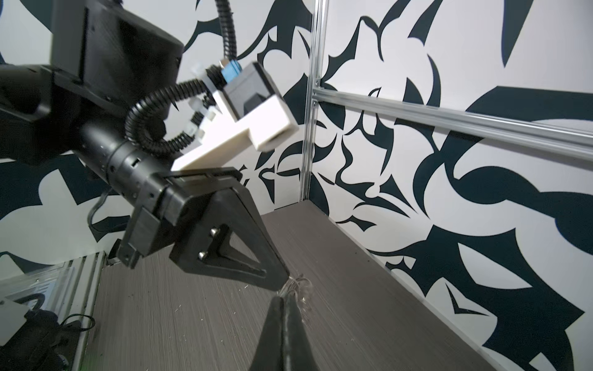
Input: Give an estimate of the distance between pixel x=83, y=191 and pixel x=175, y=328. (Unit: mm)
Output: 417 mm.
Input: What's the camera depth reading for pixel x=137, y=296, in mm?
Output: 518 mm.
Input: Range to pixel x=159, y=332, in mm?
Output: 450 mm.
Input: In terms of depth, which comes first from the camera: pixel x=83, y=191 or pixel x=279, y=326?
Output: Pixel x=279, y=326.
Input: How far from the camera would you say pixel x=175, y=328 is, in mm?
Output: 457 mm.
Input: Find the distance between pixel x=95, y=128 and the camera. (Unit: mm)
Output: 166 mm.
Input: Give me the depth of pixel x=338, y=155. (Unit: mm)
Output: 732 mm.
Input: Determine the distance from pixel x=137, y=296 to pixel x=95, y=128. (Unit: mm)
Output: 509 mm.
